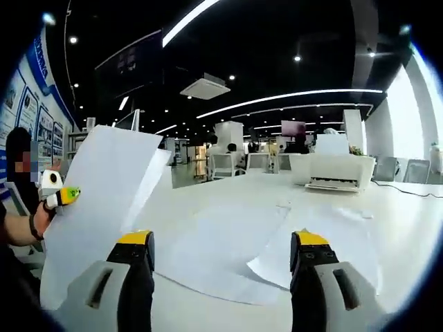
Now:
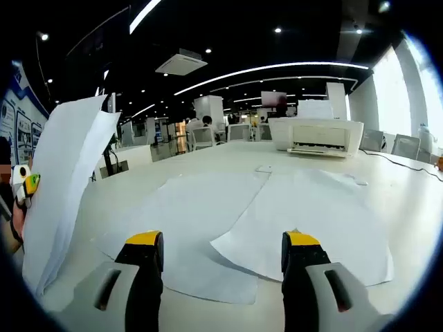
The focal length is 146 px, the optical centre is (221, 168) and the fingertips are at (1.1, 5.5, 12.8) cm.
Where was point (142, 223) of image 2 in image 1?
[181, 246]
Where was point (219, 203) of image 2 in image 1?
[248, 233]
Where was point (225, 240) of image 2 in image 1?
[256, 262]
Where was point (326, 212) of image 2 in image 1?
[334, 244]
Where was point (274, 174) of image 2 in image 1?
[293, 210]
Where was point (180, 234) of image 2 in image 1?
[217, 255]
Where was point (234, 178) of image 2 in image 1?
[258, 212]
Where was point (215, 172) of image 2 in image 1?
[241, 205]
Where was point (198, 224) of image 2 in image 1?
[231, 249]
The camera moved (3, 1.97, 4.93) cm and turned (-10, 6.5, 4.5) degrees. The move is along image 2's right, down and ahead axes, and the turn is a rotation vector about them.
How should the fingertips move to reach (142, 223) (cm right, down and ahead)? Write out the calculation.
Same point in image 1: (181, 246)
Lens distortion: too large to triangulate
Estimated depth ≈ 17.5 cm
Right of the camera ≈ -11.2 cm
Down from the camera ≈ 7.8 cm
From the fingertips = (right, down, depth) - fingertips = (-11.2, 7.8, 17.5) - (1.1, 5.5, 12.8) = (-12.3, 2.3, 4.7) cm
Between the fingers? no
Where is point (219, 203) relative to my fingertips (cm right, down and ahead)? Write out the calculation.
Same point in image 1: (248, 233)
Lens distortion: too large to triangulate
Estimated depth ≈ 22.5 cm
Right of the camera = (x - centre x) * depth / focal length = (219 - 221) * 22.5 / 146 = -0.3 cm
Down from the camera = (y - centre y) * depth / focal length = (203 - 168) * 22.5 / 146 = 5.4 cm
From the fingertips = (right, down, depth) - fingertips = (-0.3, 5.4, 22.5) - (1.1, 5.5, 12.8) = (-1.4, -0.1, 9.7) cm
Between the fingers? no
